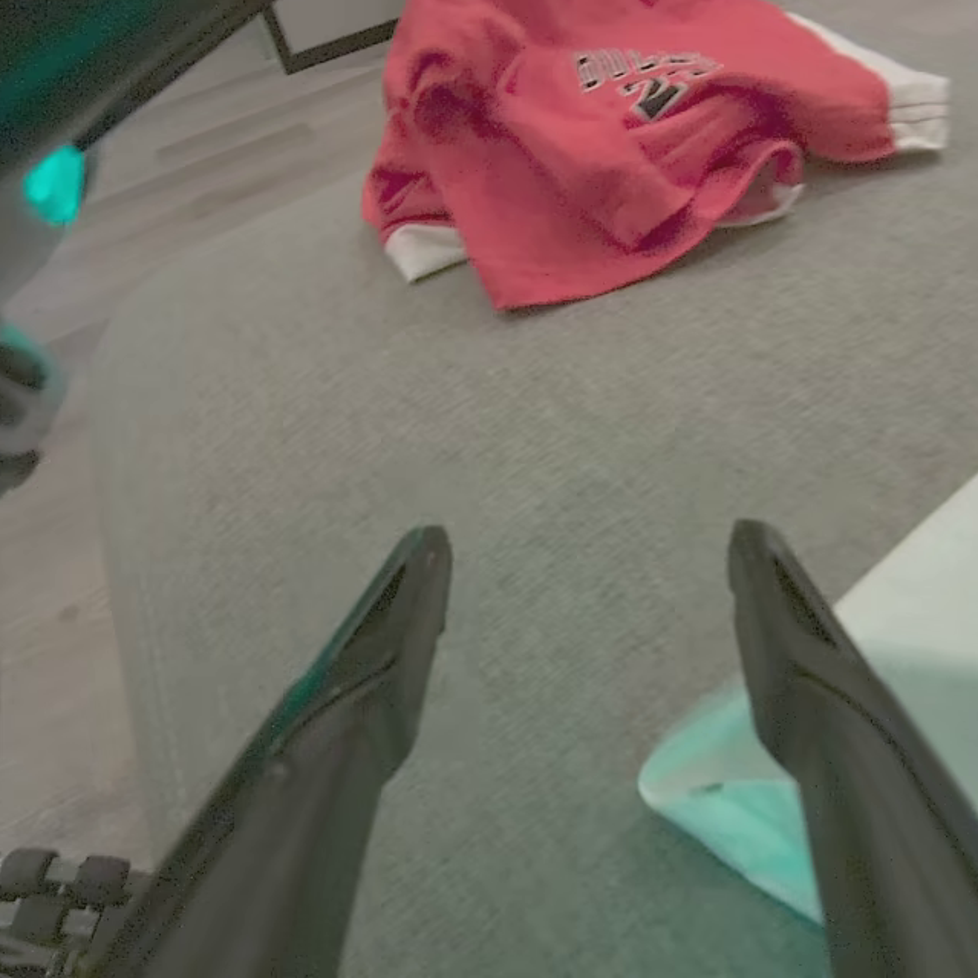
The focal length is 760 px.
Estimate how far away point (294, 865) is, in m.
0.07
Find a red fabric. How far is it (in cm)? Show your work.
Position in the image: (580, 192)
Opposite edges: (384, 84), (797, 177)
Size in pixels = sqrt((797 - 384)**2 + (177 - 84)**2) = 423 px
True size ~ 15.3 cm
Depth = focal length * true size / size in pixels = 760 * 15.3 / 423 = 27.5 cm
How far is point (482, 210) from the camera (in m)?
0.27
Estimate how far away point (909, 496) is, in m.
0.18
